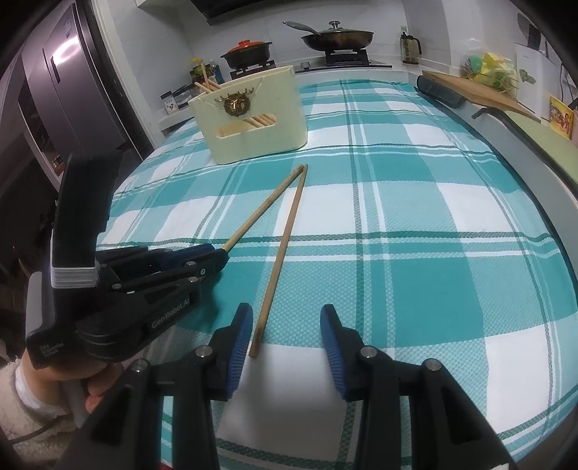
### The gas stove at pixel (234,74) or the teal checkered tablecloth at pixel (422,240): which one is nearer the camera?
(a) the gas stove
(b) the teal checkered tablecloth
b

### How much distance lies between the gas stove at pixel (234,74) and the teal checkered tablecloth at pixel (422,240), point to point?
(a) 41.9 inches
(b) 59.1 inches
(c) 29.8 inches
a

